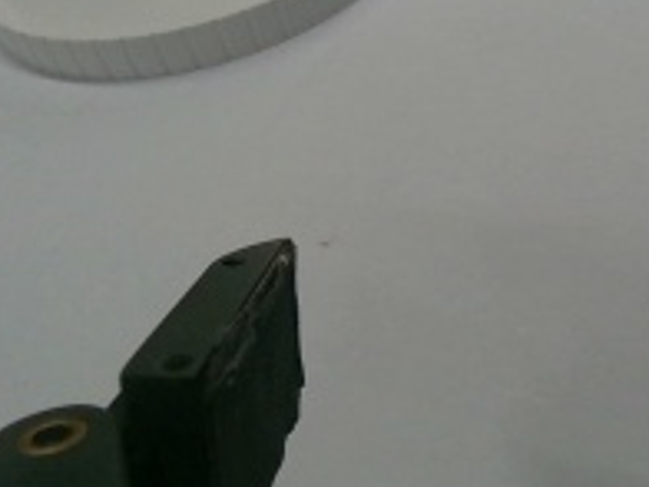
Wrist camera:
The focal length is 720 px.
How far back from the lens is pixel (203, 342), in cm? Roughly 7.5 cm
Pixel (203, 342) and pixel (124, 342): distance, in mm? Roughly 112 mm
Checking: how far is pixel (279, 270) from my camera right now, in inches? Roughly 3.6 in
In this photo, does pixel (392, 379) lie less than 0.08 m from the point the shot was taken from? No
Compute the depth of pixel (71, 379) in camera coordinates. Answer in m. Roughly 0.177 m
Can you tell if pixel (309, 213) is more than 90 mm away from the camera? Yes
